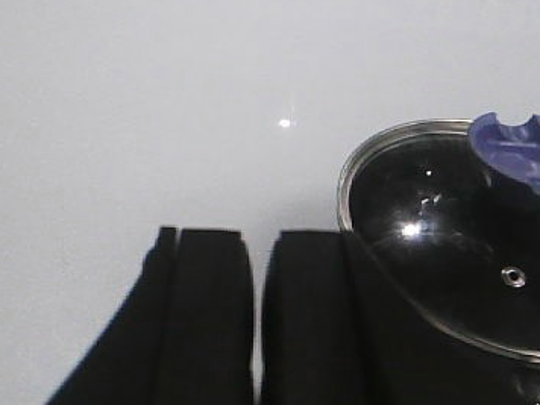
* **the spot at pixel (510, 244)/the spot at pixel (235, 196) farther from lens:** the spot at pixel (235, 196)
* **the spot at pixel (360, 188)/the spot at pixel (169, 305) farther from lens:** the spot at pixel (360, 188)
* **the spot at pixel (449, 302)/the spot at pixel (248, 393) farther from lens:** the spot at pixel (449, 302)
* **the spot at pixel (276, 402) depth estimate:** 8.7 centimetres
* **3D dist the spot at pixel (169, 305) to the spot at pixel (449, 302):** 26.9 centimetres
* **true distance the spot at pixel (248, 393) to the spot at pixel (360, 188):** 33.2 centimetres
